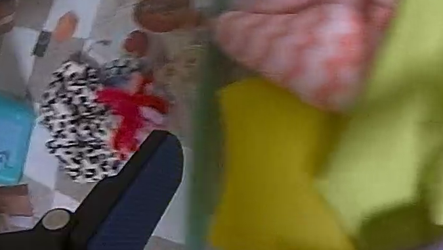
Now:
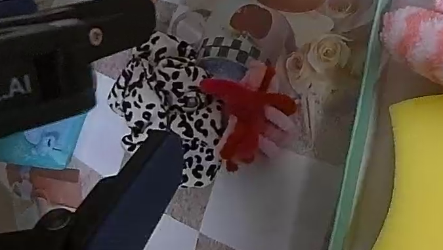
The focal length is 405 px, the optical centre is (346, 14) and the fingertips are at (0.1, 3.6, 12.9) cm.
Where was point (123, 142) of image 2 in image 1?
[48, 147]
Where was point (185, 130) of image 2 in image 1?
[89, 132]
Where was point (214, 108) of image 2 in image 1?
[110, 113]
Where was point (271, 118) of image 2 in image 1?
[145, 115]
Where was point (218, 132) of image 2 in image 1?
[113, 131]
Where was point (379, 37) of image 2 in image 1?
[209, 39]
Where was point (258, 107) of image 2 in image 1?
[135, 107]
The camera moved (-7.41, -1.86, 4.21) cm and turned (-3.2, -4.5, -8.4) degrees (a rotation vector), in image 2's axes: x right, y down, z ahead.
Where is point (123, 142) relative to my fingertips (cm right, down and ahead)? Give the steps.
In image 1: (48, 147)
Lens distortion: too large to triangulate
Depth by eye ≈ 17.7 cm
Right of the camera ≈ -11.4 cm
Down from the camera ≈ 6.5 cm
Offset = (right, down, depth) - fingertips = (-11.4, 6.5, 17.7) - (0.1, 3.6, 12.9) = (-11.5, 2.9, 4.8) cm
If I closed now, would that point be between the fingertips? no
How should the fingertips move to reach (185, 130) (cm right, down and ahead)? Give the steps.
In image 1: (89, 132)
Lens distortion: too large to triangulate
Depth by eye ≈ 18.4 cm
Right of the camera ≈ -8.0 cm
Down from the camera ≈ 5.8 cm
Offset = (right, down, depth) - fingertips = (-8.0, 5.8, 18.4) - (0.1, 3.6, 12.9) = (-8.1, 2.2, 5.5) cm
If I closed now, would that point be between the fingertips? no
